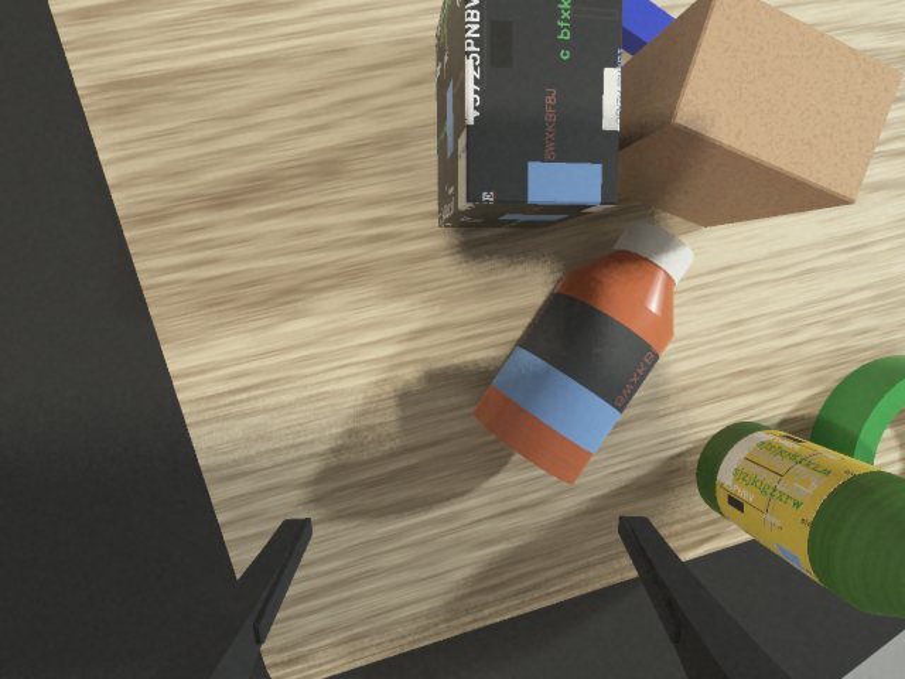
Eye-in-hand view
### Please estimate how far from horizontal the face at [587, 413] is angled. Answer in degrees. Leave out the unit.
6

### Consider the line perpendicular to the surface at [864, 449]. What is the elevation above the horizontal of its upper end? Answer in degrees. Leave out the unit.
90

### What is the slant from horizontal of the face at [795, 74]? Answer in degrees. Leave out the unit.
0

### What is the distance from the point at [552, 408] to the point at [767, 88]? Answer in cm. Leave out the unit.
12.3

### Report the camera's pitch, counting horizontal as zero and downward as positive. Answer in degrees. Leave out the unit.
79

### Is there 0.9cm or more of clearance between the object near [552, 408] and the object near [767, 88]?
Yes.

